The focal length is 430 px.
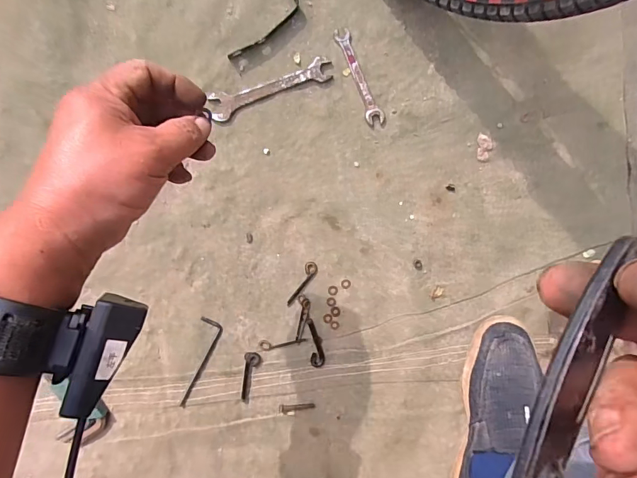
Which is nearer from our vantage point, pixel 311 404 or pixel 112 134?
pixel 112 134

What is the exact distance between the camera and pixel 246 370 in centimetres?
53.6

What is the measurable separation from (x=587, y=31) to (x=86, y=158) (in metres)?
0.595

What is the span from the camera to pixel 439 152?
0.530 metres

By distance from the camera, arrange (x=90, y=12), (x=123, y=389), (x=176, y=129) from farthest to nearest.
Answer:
(x=123, y=389) > (x=90, y=12) > (x=176, y=129)

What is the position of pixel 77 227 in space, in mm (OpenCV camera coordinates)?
(-130, -6, 232)

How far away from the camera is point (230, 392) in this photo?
537 millimetres

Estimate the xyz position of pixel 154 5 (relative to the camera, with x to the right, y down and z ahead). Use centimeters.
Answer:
(-18.0, -25.6, 47.1)

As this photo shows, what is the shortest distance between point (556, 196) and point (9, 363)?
0.584 metres

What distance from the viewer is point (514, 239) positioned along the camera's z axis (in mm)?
557

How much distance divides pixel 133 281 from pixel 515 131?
50.3 centimetres

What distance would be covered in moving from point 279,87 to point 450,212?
0.853 feet

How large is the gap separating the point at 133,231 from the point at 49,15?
246 millimetres

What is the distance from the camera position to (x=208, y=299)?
1.710ft

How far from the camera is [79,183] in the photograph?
0.757 feet

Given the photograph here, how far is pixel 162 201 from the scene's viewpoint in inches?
19.77

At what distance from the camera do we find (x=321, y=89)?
1.669 feet

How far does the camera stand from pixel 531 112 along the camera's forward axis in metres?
0.541

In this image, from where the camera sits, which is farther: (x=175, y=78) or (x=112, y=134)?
(x=175, y=78)

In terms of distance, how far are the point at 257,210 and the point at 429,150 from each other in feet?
0.732

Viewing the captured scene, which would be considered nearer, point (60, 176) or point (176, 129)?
point (60, 176)

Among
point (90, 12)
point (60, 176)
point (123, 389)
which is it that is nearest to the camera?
point (60, 176)

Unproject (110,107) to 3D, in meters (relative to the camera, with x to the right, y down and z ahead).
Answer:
(-0.121, -0.077, 0.250)
